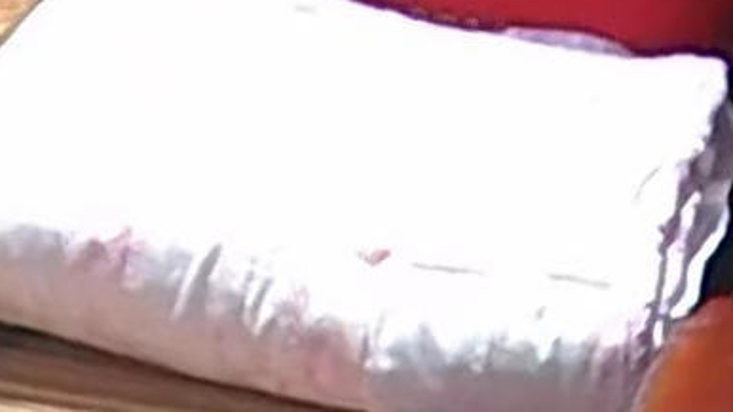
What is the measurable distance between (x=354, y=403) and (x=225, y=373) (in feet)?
0.243

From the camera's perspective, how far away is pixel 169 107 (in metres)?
0.932

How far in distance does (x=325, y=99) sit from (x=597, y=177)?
7.97 inches

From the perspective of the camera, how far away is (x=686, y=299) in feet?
2.516

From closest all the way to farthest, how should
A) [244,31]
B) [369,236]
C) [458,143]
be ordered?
[369,236]
[458,143]
[244,31]

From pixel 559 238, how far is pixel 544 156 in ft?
0.336

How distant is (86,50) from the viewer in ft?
3.138

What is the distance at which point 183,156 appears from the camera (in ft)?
2.904

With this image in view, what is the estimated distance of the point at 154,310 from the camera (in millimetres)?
796

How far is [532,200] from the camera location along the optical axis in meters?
0.812

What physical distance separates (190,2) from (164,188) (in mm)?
204

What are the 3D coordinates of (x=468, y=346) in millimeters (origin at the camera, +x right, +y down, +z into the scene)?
(51, 71, 748)

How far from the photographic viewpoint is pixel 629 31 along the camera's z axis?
3.473 ft

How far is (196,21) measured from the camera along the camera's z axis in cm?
100.1

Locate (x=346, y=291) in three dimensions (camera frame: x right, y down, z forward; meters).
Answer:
(-0.010, 0.045, 0.778)

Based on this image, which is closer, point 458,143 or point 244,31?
point 458,143

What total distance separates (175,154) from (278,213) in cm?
9.7

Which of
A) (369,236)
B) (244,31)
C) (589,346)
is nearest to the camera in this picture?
(589,346)

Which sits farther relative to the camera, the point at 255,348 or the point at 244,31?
the point at 244,31

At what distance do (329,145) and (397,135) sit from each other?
0.044 meters

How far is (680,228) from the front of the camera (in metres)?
0.808

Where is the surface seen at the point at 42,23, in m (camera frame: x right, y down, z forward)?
(-0.206, -0.116, 0.961)
